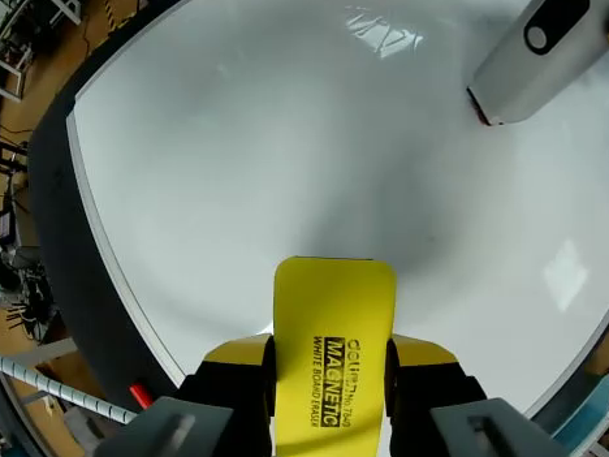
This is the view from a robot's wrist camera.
Can you tell how far the yellow eraser at 333,357 is from the camera?
A) 0.044 metres
B) 0.020 metres
C) 0.094 metres
Answer:
C
The point at 381,137 — depth?
A) 0.091 metres
B) 0.182 metres
Answer:
B
In this picture, how far from the camera is the point at 237,197?
A) 0.328 metres
B) 0.191 metres
C) 0.562 metres
Answer:
B
Please determine how far apart the yellow eraser at 333,357 and the point at 237,197 are.
A) 0.133 metres
B) 0.201 metres
Answer:
A
Quick one: depth of the point at 250,180?
A) 0.104 metres
B) 0.353 metres
C) 0.191 metres
Answer:
C
Along the viewing direction, how far away is the point at 539,197?
A) 0.164 metres
B) 0.077 metres
Answer:
A
Looking at this photo, what's the depth of the point at 439,336?
A) 0.603 metres
B) 0.169 metres
C) 0.319 metres
Answer:
B
